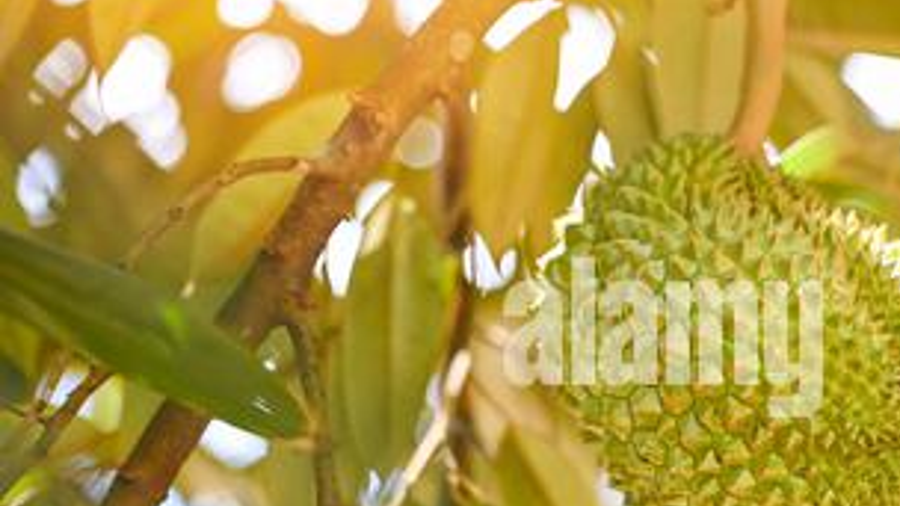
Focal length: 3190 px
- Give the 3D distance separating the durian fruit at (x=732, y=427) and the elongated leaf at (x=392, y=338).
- 25 cm
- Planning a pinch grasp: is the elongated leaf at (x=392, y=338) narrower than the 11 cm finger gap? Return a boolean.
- true
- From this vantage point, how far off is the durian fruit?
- 133 cm
